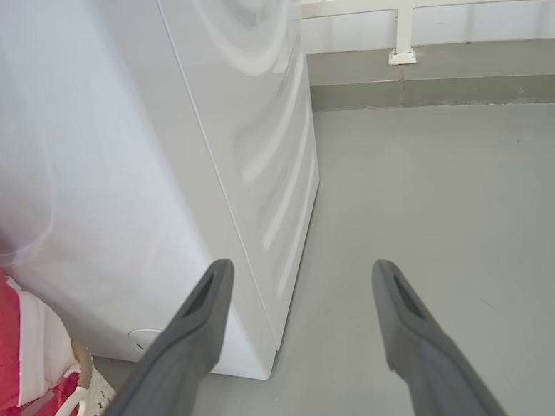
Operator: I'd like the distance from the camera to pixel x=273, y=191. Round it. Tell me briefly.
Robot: About 39 centimetres from the camera.
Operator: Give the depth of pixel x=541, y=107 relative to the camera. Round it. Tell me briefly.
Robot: 75 centimetres from the camera.
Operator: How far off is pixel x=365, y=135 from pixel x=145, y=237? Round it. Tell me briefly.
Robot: Estimated: 64 centimetres.
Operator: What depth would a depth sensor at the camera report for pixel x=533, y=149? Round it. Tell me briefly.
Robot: Maybe 65 centimetres.
